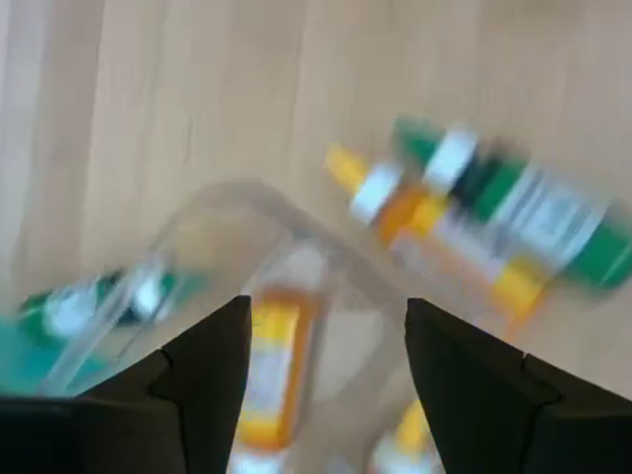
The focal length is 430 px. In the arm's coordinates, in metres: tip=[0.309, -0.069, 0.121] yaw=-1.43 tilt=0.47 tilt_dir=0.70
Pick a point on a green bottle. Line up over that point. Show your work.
Green bottle: pixel (591, 244)
Spot straight below the gripper: (368, 287)
Error right in the image ≈ 0.095 m
Error up in the image ≈ 0.021 m
Image right, in the arm's axes = (cos(yaw), sin(yaw)) = (cos(-1.43), sin(-1.43)) = (0.140, -0.990)
Image up, in the arm's axes = (-sin(yaw), cos(yaw)) = (0.990, 0.140)
Move = error right × image right + error up × image up = 0.095 × (0.140, -0.990) + 0.021 × (0.990, 0.140) = (0.034, -0.091) m
New position = tip + move = (0.309, -0.069) + (0.034, -0.091) = (0.343, -0.160) m
Length of the move = √(0.034² + (-0.091)²) = 0.097 m
Lined up already (within 0.02 m)? 0.097 ≥ 0.02, so no
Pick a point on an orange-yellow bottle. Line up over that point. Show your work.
Orange-yellow bottle: pixel (412, 219)
Spot straight below the gripper: (368, 287)
Error right in the image ≈ 0.023 m
Error up in the image ≈ 0.033 m
Image right, in the arm's axes = (cos(yaw), sin(yaw)) = (cos(-1.43), sin(-1.43)) = (0.140, -0.990)
Image up, in the arm's axes = (-sin(yaw), cos(yaw)) = (0.990, 0.140)
Move = error right × image right + error up × image up = 0.023 × (0.140, -0.990) + 0.033 × (0.990, 0.140) = (0.036, -0.018) m
New position = tip + move = (0.309, -0.069) + (0.036, -0.018) = (0.345, -0.087) m
Length of the move = √(0.036² + (-0.018)²) = 0.040 m
Lined up already (within 0.02 m)? 0.040 ≥ 0.02, so no
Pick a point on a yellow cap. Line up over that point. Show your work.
Yellow cap: pixel (345, 163)
Spot straight below the gripper: (368, 287)
Error right in the image ≈ -0.009 m
Error up in the image ≈ 0.063 m
Image right, in the arm's axes = (cos(yaw), sin(yaw)) = (cos(-1.43), sin(-1.43)) = (0.140, -0.990)
Image up, in the arm's axes = (-sin(yaw), cos(yaw)) = (0.990, 0.140)
Move = error right × image right + error up × image up = -0.009 × (0.140, -0.990) + 0.063 × (0.990, 0.140) = (0.061, 0.018) m
New position = tip + move = (0.309, -0.069) + (0.061, 0.018) = (0.370, -0.051) m
Length of the move = √(0.061² + 0.018²) = 0.064 m
Lined up already (within 0.02 m)? 0.064 ≥ 0.02, so no
